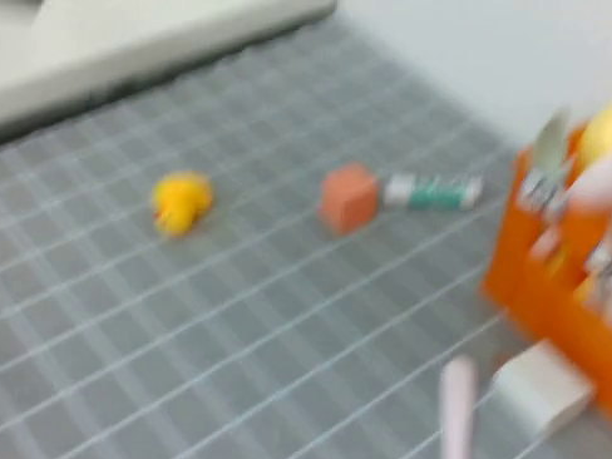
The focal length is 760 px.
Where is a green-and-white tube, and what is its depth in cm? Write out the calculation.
Location: (405, 191)
Opposite edges: (384, 190), (479, 194)
Span in the image = √((479 − 384)² + (194 − 190)²) = 95 px
Physical span ≈ 8.8 cm
Depth = focal length × physical span ÷ span in the image = 760 × 8.8 ÷ 95 = 70.4 cm
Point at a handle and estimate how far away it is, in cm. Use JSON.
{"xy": [459, 376], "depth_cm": 56.8}
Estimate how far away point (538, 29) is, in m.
0.695
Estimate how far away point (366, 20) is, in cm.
86.7
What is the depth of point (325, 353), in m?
0.583
